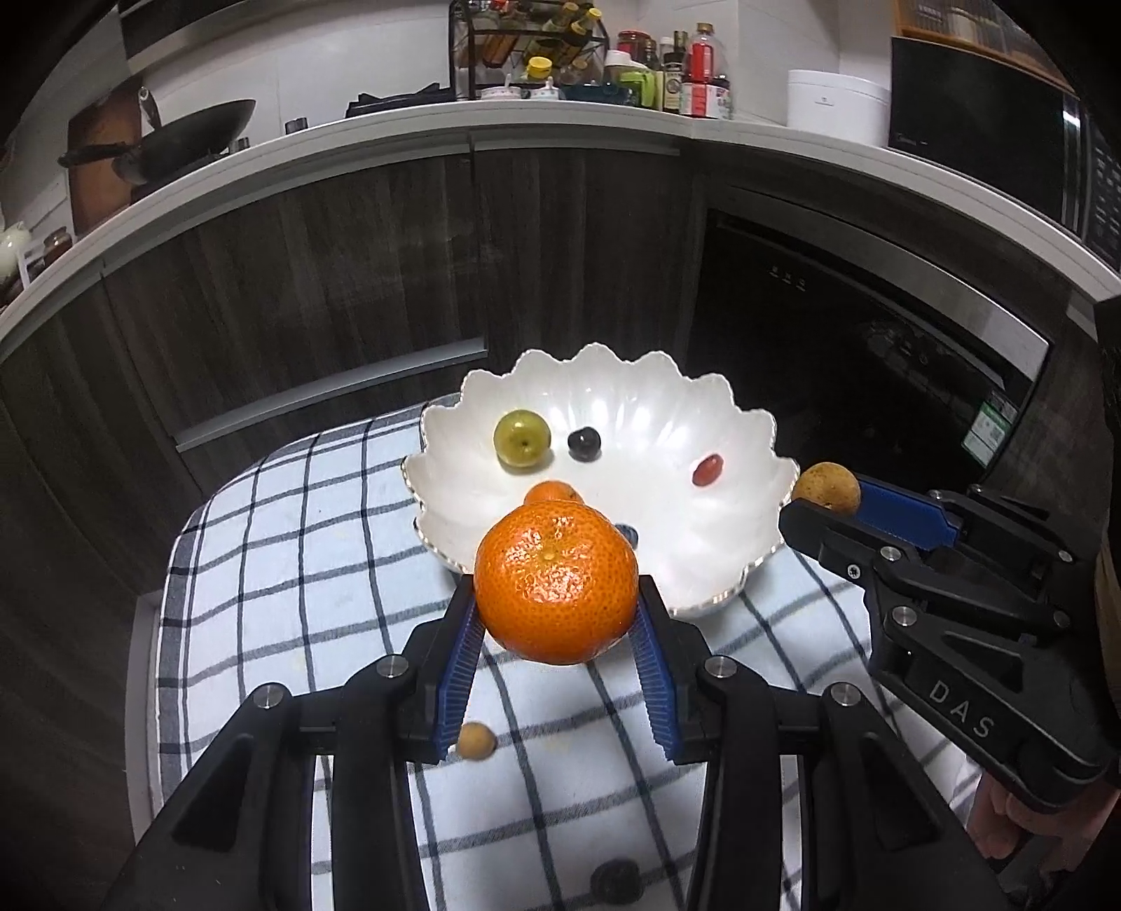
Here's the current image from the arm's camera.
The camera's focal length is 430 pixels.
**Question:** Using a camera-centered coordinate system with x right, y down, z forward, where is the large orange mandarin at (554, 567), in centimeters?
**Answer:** [0.0, 2.1, 9.9]

